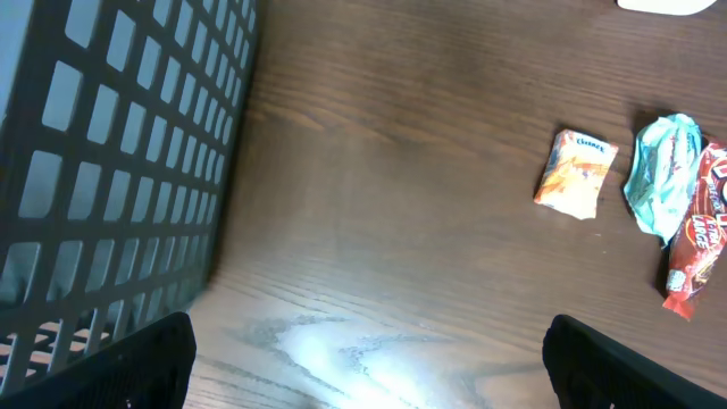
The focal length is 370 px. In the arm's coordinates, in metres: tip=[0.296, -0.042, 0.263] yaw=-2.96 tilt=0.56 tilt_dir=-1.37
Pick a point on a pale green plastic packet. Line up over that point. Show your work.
Pale green plastic packet: pixel (660, 186)
Spot straight below the gripper: (367, 268)
Gap right in the image: about 0.261 m
Gap up in the image: about 0.078 m
Image right, in the arm's axes = (cos(yaw), sin(yaw)) = (cos(-2.96), sin(-2.96)) = (-0.984, -0.181)
Image up, in the arm's axes = (-sin(yaw), cos(yaw)) = (0.181, -0.984)
Move = gap right * image right + gap up * image up = 0.261 * (-0.984, -0.181) + 0.078 * (0.181, -0.984) = (-0.243, -0.124) m
Goal = tip + move = (0.296, -0.042) + (-0.243, -0.124) = (0.053, -0.166) m
Length of the move = sqrt((-0.243)^2 + (-0.124)^2) = 0.273 m
Lined up to begin with (within 0.02 m)? 0.273 >= 0.02, so no
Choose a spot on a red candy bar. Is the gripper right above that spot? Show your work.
Red candy bar: pixel (700, 239)
Spot straight below the gripper: (367, 268)
Gap right in the image: about 0.306 m
Gap up in the image: about 0.032 m
Image right, in the arm's axes = (cos(yaw), sin(yaw)) = (cos(-2.96), sin(-2.96)) = (-0.984, -0.181)
Image up, in the arm's axes = (-sin(yaw), cos(yaw)) = (0.181, -0.984)
Move = gap right * image right + gap up * image up = 0.306 * (-0.984, -0.181) + 0.032 * (0.181, -0.984) = (-0.295, -0.087) m
Goal = tip + move = (0.296, -0.042) + (-0.295, -0.087) = (0.001, -0.129) m
Length of the move = sqrt((-0.295)^2 + (-0.087)^2) = 0.308 m
Lined up (within 0.02 m)? 0.308 >= 0.02, so no
